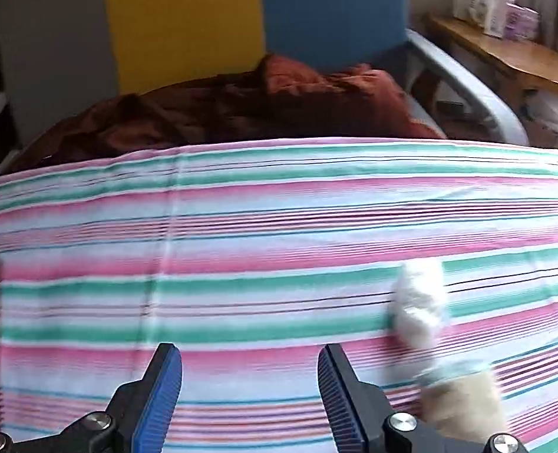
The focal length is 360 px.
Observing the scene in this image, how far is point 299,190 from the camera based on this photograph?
0.366 meters

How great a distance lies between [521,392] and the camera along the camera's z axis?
0.211 meters

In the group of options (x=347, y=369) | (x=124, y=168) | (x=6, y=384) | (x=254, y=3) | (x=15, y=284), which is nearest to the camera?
(x=347, y=369)

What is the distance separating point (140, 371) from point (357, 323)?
163 millimetres

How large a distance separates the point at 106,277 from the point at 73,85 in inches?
30.82

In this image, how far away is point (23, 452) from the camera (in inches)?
2.18

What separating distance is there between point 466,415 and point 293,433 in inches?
4.28

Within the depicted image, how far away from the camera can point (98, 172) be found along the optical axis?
40.2 centimetres

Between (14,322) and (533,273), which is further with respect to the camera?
(533,273)

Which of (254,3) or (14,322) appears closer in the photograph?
(14,322)

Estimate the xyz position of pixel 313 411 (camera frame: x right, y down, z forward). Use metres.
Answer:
(0.024, 0.119, 0.212)

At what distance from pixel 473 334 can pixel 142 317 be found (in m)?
0.263

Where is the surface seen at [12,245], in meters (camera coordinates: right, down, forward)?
(-0.288, 0.016, 0.316)

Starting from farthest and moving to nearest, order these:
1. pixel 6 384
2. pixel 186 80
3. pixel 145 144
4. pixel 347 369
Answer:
pixel 186 80
pixel 145 144
pixel 6 384
pixel 347 369

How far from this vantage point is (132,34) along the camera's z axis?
757 mm

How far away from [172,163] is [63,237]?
15.0 centimetres

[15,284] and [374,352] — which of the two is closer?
[374,352]

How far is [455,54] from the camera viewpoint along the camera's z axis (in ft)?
3.378

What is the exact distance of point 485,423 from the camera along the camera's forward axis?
16.2 centimetres

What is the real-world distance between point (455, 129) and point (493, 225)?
41.85 inches

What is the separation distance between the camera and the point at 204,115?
2.318 ft

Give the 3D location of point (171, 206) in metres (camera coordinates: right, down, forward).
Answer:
(-0.106, -0.021, 0.350)

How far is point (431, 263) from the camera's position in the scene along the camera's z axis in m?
0.264
